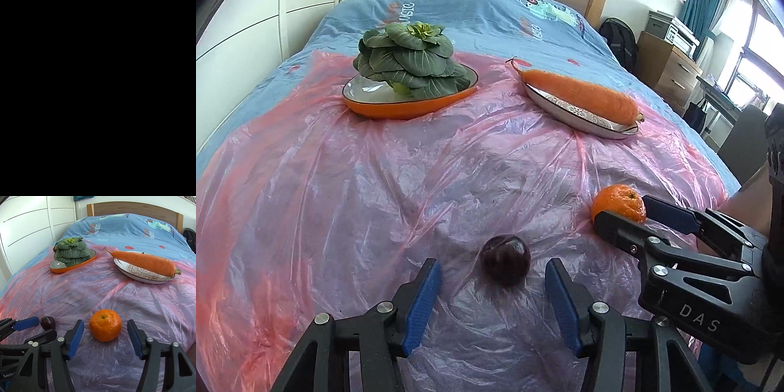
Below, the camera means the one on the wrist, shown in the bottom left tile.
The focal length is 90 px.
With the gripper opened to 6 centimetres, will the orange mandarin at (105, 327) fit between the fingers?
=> yes
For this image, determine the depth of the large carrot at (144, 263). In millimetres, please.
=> Depth: 211 millimetres.
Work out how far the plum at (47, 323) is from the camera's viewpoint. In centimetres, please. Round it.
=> About 12 centimetres from the camera.
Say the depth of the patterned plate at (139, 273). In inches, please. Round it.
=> 9 inches, roughly.
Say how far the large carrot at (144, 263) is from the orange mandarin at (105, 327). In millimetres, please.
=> 189 millimetres or so.
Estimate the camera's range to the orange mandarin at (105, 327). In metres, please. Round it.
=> 0.11 metres from the camera.
